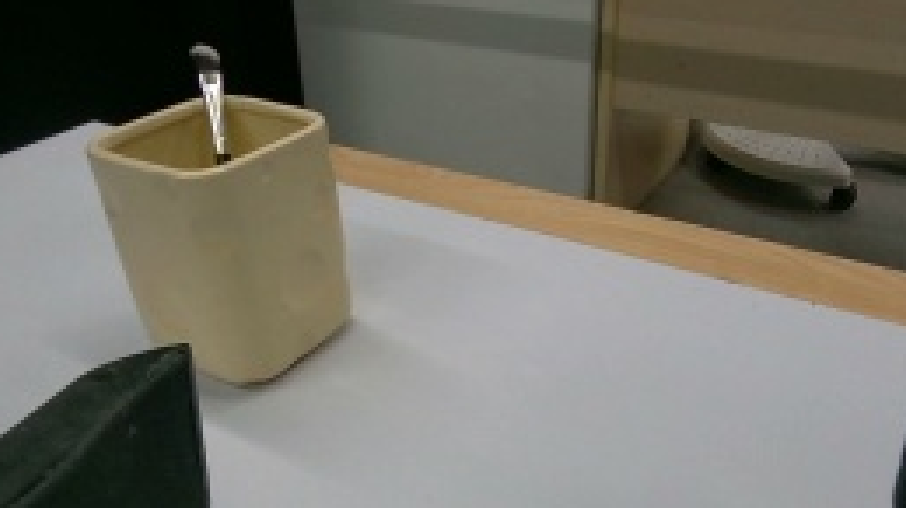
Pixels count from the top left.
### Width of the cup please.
9.7 cm

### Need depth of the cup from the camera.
30.0 cm

